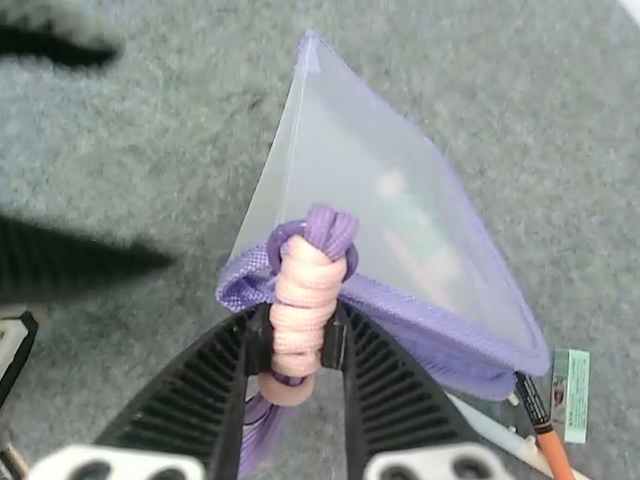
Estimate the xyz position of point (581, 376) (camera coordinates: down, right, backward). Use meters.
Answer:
(0.092, 0.175, -0.303)

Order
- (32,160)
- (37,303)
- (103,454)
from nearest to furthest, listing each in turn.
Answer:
(103,454) → (37,303) → (32,160)

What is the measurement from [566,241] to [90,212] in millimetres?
329

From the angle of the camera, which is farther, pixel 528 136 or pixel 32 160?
pixel 528 136

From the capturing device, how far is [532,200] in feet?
1.10

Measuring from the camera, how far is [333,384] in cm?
28.7

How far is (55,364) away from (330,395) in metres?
0.16

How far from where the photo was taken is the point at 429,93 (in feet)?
1.13

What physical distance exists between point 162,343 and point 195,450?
21.3cm

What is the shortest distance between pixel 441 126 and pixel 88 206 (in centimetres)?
25.0

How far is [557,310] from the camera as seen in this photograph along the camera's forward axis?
0.32m

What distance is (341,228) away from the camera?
11.7cm

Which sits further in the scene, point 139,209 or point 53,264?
point 139,209

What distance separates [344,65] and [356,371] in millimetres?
284

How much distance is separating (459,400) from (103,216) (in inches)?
10.07

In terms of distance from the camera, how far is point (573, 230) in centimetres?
33.5

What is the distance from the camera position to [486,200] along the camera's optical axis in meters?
0.33

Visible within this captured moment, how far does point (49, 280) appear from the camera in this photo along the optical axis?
10.9 centimetres

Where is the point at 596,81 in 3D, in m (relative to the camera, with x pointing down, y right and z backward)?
(-0.130, 0.226, -0.368)

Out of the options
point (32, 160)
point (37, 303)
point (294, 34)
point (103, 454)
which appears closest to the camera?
point (103, 454)

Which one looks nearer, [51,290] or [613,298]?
[51,290]

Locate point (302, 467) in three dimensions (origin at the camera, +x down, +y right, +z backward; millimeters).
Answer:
(137, -10, -274)

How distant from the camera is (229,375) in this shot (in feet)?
0.33
